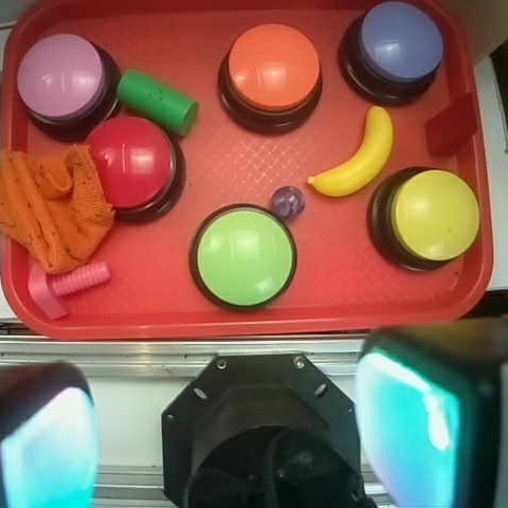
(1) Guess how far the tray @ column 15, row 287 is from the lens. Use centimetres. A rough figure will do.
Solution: about 27cm
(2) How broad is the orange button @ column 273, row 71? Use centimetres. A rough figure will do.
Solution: about 7cm
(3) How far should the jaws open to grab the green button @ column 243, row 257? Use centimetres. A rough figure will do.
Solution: about 8cm
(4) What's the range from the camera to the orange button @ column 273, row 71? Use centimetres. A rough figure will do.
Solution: about 26cm
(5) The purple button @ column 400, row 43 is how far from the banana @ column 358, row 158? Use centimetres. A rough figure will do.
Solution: about 10cm
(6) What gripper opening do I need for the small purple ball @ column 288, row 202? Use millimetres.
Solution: about 25mm
